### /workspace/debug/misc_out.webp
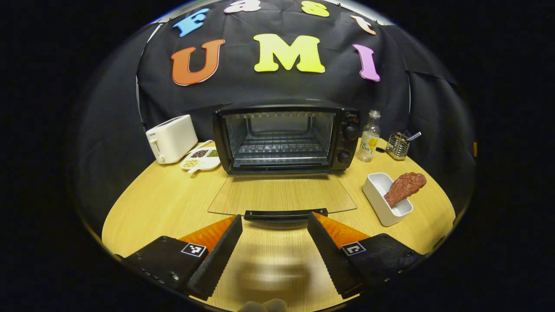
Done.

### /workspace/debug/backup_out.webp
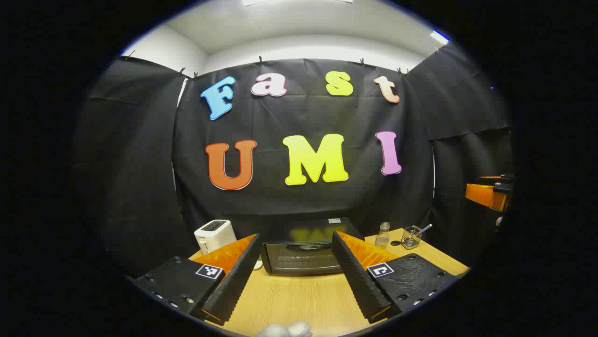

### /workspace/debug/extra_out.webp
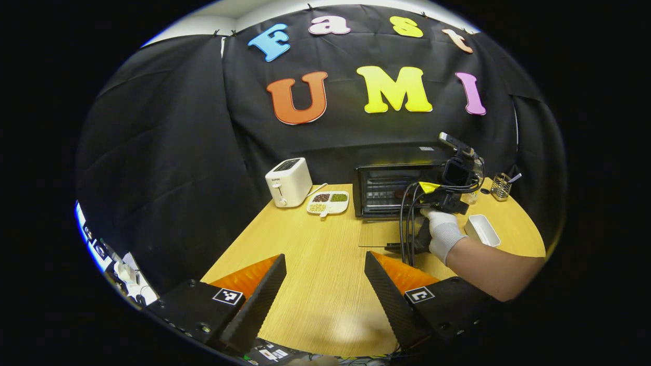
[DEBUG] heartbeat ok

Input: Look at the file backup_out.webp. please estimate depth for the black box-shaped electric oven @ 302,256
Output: ~399 millimetres
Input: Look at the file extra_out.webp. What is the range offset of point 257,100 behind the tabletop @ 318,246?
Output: ~244 millimetres
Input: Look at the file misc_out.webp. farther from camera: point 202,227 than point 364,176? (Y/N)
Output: N
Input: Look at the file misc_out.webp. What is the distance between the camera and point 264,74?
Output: ~511 millimetres
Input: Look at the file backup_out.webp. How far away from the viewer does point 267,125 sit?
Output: ~769 millimetres
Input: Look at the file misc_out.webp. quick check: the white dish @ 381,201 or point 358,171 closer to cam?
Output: the white dish @ 381,201
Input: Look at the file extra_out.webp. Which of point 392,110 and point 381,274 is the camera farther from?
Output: point 392,110
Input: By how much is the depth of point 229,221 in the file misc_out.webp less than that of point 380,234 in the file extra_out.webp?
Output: 301 millimetres
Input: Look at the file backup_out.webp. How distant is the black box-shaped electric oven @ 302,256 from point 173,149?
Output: ~885 millimetres
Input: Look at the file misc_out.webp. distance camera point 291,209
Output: ~253 millimetres
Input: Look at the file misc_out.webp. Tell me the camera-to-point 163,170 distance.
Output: ~371 millimetres
